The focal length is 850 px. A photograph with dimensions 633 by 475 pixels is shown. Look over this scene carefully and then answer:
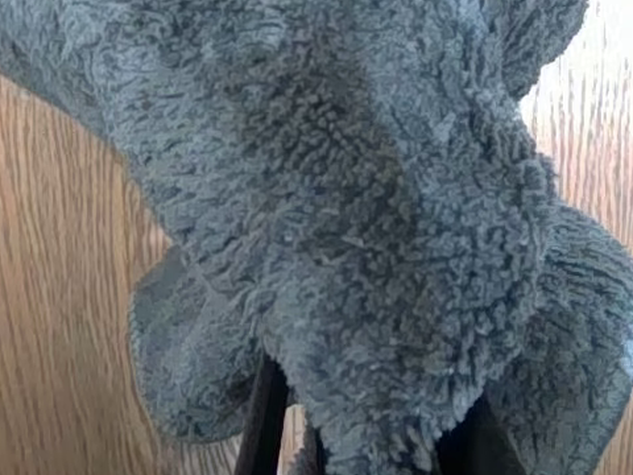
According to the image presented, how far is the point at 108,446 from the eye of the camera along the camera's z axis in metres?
0.504

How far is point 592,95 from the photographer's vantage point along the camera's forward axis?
0.466 m

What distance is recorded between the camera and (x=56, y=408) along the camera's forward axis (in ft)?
1.622

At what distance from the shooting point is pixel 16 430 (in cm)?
49.7

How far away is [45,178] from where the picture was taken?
456 millimetres

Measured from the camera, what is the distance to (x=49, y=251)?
1.533 feet

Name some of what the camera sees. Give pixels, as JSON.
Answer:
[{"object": "dark grey-teal fuzzy cloth", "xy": [309, 114]}]
